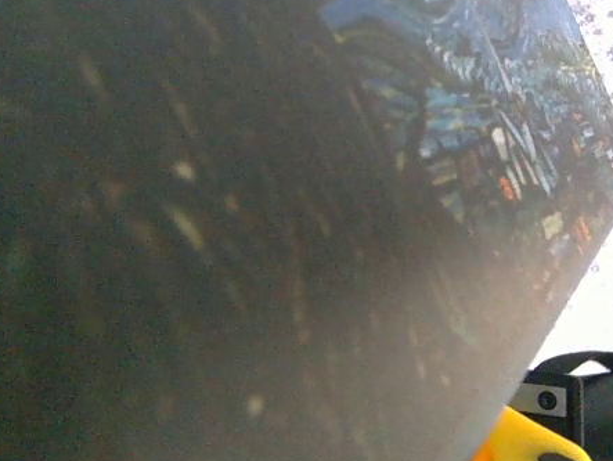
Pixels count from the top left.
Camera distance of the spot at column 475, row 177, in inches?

2.8

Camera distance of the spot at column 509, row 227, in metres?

0.076

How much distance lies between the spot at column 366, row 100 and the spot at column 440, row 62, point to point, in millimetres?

18

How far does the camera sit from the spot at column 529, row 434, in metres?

0.066

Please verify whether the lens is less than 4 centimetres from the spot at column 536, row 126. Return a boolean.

False

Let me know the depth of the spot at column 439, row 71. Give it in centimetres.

7.0

